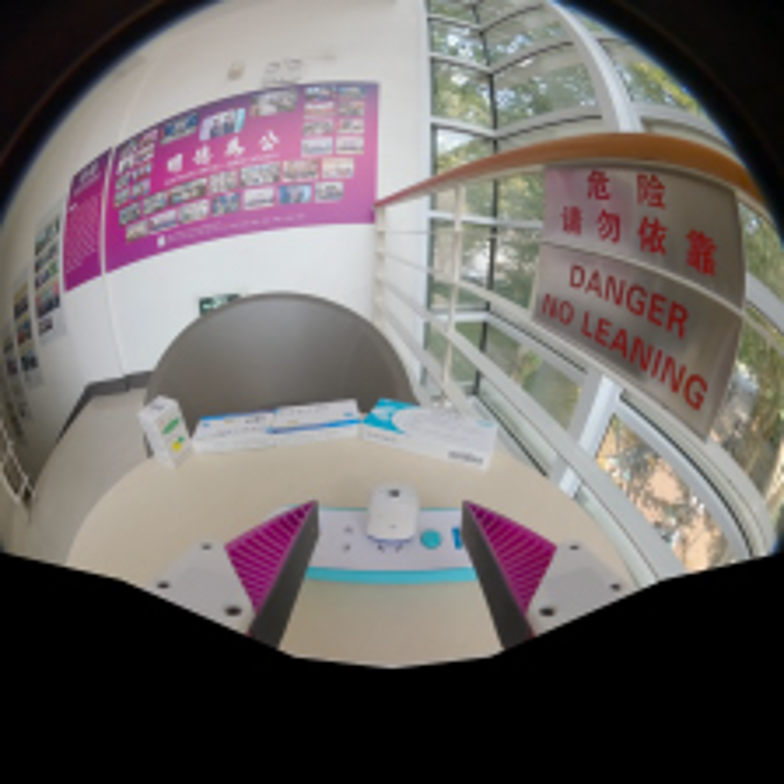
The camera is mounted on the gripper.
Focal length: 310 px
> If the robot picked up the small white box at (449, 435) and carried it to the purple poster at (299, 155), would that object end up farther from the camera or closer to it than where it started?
Farther.
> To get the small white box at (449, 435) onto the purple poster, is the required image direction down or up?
Up.
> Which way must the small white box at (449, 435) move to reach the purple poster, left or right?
Left.
